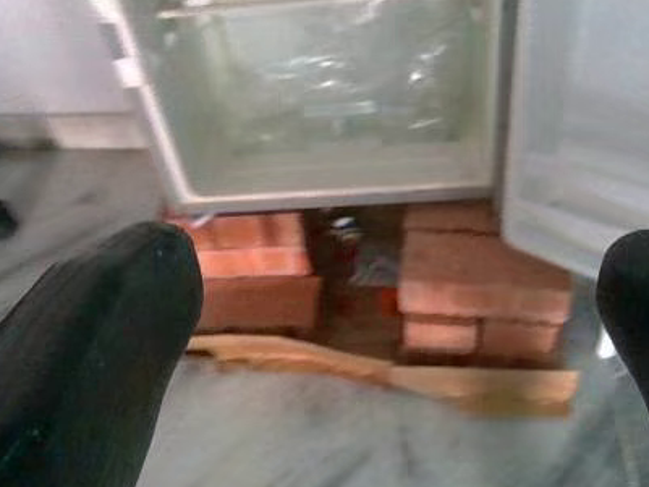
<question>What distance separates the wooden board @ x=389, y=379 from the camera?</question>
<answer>The scene depth at the wooden board @ x=389, y=379 is 34.9 in.</answer>
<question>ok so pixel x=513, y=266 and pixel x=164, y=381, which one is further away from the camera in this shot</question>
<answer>Between pixel x=164, y=381 and pixel x=513, y=266, the one that lies farther from the camera is pixel x=513, y=266.</answer>
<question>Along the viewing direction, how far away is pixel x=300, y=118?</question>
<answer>In this image, the depth of pixel x=300, y=118 is roughly 35.7 in.</answer>
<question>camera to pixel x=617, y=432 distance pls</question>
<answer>The camera is separated from pixel x=617, y=432 by 32.8 in.</answer>
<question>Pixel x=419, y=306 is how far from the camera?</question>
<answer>Judging by eye, pixel x=419, y=306 is 32.5 in from the camera.</answer>
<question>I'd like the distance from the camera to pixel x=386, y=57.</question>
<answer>Pixel x=386, y=57 sits 32.2 in from the camera.</answer>
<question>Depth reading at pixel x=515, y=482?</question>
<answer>Relative to the camera, pixel x=515, y=482 sits at a depth of 31.9 in.</answer>
